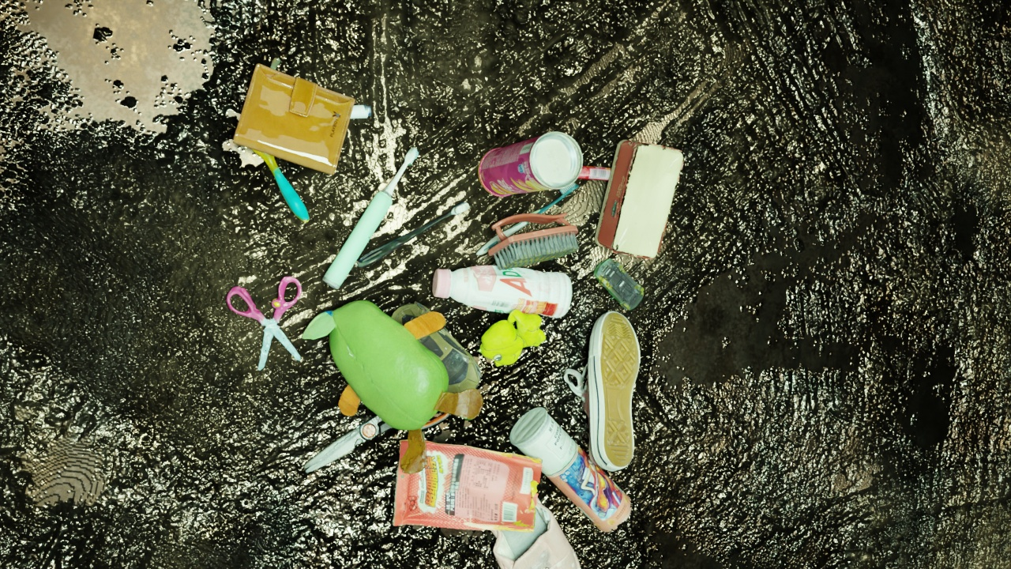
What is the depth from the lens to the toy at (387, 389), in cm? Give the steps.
Opposite edges: (337, 308), (422, 468)
True span across the view ≈ 24.1 cm
Span in pixels = sqrt((422 - 337)^2 + (468 - 308)^2) = 181 px
Focal length ≈ 720 px
Distance = focal length * true span / span in pixels = 720 * 24.1 / 181 = 95.9 cm
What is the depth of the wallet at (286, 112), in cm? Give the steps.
Opposite edges: (245, 102), (346, 135)
True span across the view ≈ 13.7 cm
Span in pixels = sqrt((346 - 245)^2 + (135 - 102)^2) = 106 px
Distance = focal length * true span / span in pixels = 720 * 13.7 / 106 = 93.1 cm
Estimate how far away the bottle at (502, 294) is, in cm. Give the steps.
Opposite edges: (432, 283), (571, 295)
True span across the view ≈ 20.1 cm
Span in pixels = sqrt((571 - 432)^2 + (295 - 283)^2) = 140 px
Distance = focal length * true span / span in pixels = 720 * 20.1 / 140 = 103.4 cm
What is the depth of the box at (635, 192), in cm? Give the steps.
Opposite edges: (653, 144), (624, 253)
True span across the view ≈ 16.9 cm
Span in pixels = sqrt((653 - 624)^2 + (253 - 144)^2) = 113 px
Distance = focal length * true span / span in pixels = 720 * 16.9 / 113 = 107.7 cm
